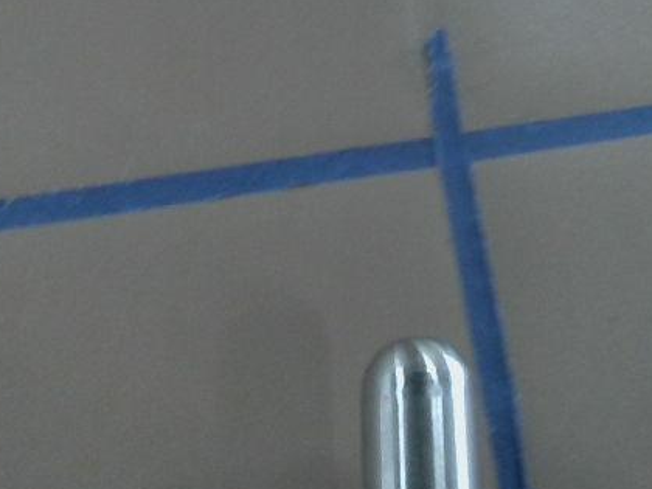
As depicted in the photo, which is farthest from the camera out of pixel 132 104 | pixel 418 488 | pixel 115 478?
pixel 132 104

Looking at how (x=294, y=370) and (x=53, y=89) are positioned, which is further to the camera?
(x=53, y=89)

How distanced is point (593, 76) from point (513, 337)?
0.295 feet

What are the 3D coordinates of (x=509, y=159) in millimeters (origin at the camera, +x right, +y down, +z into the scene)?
(57, -27, 220)

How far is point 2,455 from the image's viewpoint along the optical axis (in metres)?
0.20

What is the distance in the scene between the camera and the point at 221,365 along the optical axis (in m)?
0.21

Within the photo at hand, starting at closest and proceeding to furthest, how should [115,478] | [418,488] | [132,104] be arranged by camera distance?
[418,488] < [115,478] < [132,104]

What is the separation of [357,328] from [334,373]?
1.4 centimetres

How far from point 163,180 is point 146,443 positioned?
0.07m

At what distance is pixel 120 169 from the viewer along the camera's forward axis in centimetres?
22.2

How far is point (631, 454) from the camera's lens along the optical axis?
0.647ft

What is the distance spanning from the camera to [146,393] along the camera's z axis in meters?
0.20

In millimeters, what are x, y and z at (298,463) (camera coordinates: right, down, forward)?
(-7, 59, 199)

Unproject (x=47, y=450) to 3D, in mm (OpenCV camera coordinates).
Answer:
(-75, 55, 202)

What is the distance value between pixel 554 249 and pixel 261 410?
0.10 meters

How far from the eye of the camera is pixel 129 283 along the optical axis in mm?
213

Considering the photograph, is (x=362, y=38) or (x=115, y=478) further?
(x=362, y=38)

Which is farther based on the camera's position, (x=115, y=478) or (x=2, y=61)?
(x=2, y=61)

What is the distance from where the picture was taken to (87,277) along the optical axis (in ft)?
0.70

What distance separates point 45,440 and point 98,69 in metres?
0.11

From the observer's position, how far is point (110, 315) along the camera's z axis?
8.29 inches

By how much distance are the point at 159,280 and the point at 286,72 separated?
0.08 m

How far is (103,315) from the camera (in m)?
0.21
